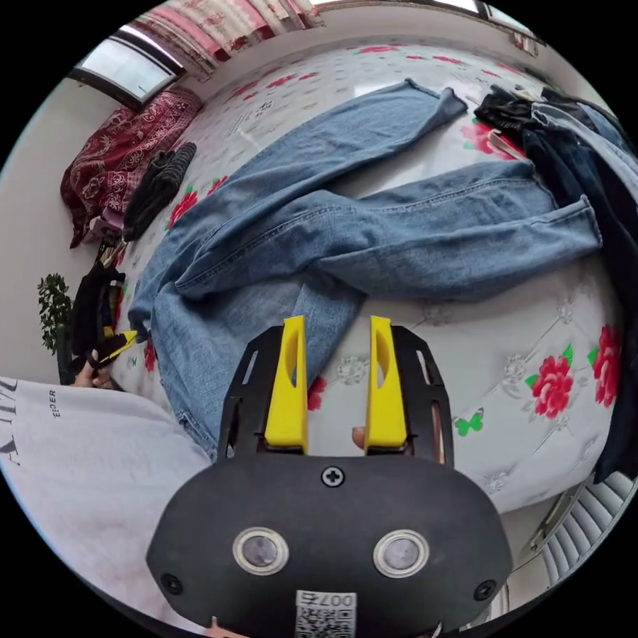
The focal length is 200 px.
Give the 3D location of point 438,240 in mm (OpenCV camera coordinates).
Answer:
(115, -77, 164)

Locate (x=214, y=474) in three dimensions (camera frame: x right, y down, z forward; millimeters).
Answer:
(-31, 44, 42)

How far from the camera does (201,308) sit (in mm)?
302

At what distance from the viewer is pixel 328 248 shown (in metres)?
0.21

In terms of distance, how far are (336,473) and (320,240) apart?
21.1 cm

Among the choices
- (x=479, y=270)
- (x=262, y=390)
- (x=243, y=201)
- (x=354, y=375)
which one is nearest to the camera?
(x=262, y=390)

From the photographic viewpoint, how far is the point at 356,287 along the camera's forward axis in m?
0.21

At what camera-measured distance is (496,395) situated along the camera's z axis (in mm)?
151

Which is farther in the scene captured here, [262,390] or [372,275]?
[372,275]

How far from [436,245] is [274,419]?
7.65 inches

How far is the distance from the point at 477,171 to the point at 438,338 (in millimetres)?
266

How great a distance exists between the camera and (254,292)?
0.26 metres

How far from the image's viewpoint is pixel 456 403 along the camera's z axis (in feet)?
0.55

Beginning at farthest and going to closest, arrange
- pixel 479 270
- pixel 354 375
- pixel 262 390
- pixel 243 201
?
pixel 243 201
pixel 354 375
pixel 479 270
pixel 262 390

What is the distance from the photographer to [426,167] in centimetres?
22.0

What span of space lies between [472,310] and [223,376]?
1.002 feet

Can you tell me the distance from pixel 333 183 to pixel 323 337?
23.8 cm

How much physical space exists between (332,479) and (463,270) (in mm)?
197

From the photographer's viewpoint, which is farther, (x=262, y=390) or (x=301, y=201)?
(x=301, y=201)

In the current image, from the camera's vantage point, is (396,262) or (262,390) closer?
(262,390)

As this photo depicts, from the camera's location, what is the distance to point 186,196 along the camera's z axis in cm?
46.9

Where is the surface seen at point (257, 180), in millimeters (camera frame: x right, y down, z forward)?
(-117, -258, 313)

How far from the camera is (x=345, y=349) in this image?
0.724 feet
